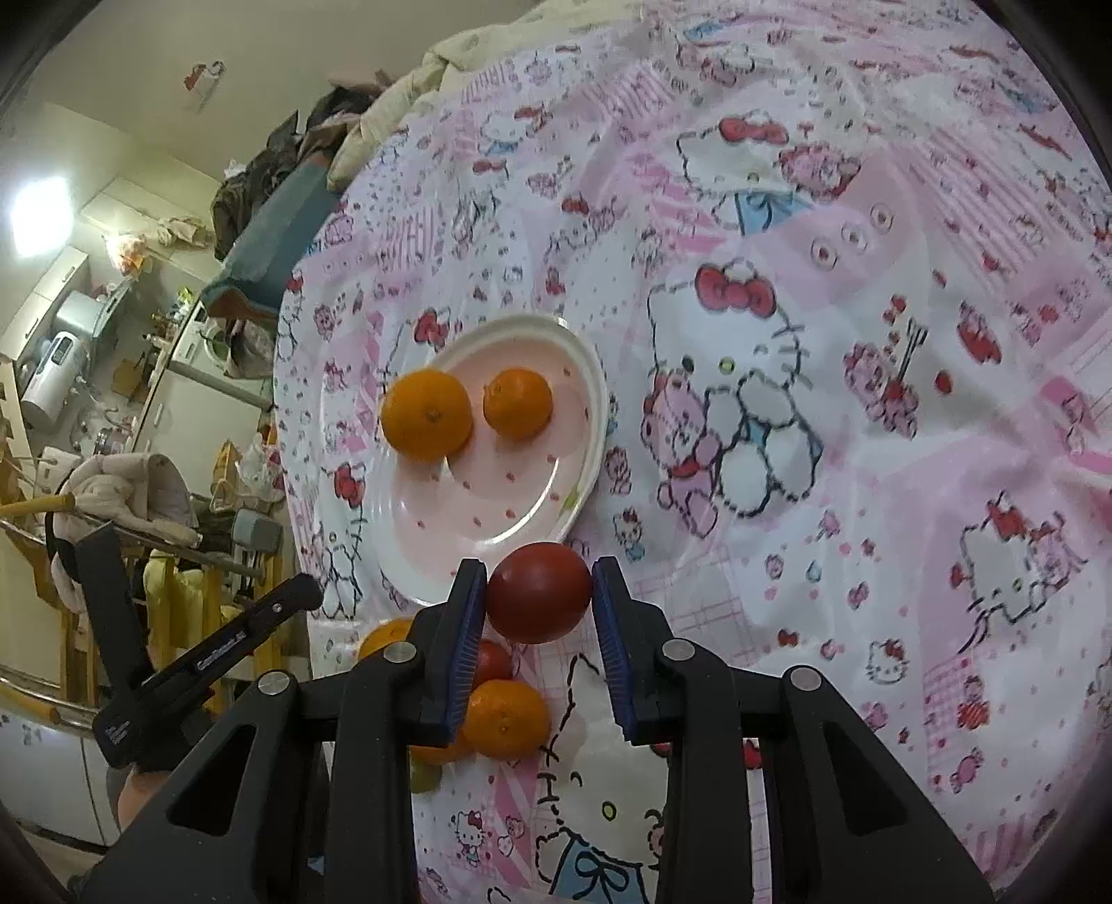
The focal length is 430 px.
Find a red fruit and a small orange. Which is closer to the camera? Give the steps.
Red fruit: at (495, 663), depth ≈ 21.1 cm
Small orange: at (519, 397), depth ≈ 24.6 cm
Compare the depths: 21.1 < 24.6
Closer to the camera: red fruit
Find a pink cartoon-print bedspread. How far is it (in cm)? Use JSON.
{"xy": [820, 233], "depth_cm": 17.0}
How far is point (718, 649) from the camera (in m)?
0.152
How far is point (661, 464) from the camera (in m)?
0.195
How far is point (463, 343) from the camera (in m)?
0.309
